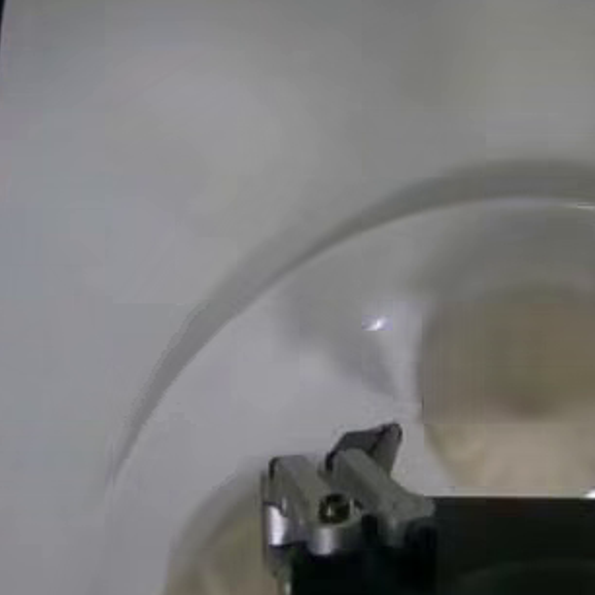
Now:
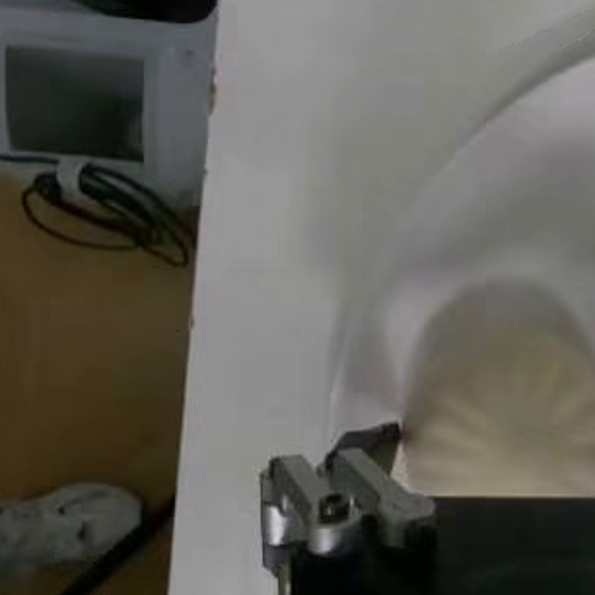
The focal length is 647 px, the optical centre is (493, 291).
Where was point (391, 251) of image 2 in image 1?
[141, 450]
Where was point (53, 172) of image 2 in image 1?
out of view
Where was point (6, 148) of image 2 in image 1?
out of view
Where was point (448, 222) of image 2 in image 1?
[204, 414]
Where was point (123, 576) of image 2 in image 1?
out of view
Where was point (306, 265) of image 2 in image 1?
[71, 458]
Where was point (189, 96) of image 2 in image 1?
hidden
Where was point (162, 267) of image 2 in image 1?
hidden
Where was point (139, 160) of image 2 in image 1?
hidden
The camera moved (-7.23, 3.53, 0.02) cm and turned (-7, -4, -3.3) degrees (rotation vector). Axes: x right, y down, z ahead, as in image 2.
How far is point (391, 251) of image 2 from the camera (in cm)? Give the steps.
In image 1: (141, 450)
Lens distortion: small
Without the rotation = (141, 450) rotated by (7, 4, 3.3) degrees = (198, 346)
Shift in x = 198 - 391 = -193 px
Pixels from centre = 198 - 493 = -295 px
Depth = (focal length · move right - pixels from centre · move ahead) / shift = (647 · (-7.23) - (-295) · 0.02) / (-193) = (-4677.81 - (-5.9)) / (-193) = -4671.91 / (-193) = 24.2 cm
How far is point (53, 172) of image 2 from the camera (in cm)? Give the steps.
In image 1: out of view, so can't triangulate
Estimated depth ≈ 77.5 cm
